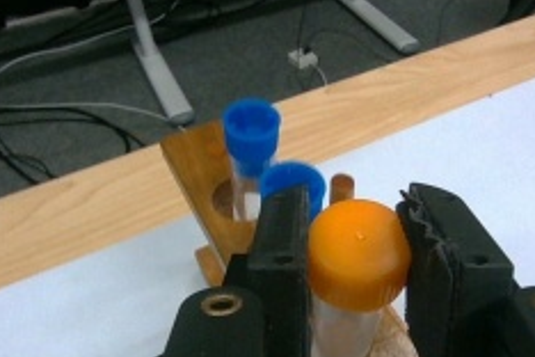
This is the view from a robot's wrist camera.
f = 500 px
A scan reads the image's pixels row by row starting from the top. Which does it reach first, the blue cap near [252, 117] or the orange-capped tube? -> the blue cap
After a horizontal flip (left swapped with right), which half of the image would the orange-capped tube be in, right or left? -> left
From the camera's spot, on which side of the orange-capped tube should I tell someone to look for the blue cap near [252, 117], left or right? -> left
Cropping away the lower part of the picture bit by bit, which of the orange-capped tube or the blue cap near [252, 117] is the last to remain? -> the blue cap
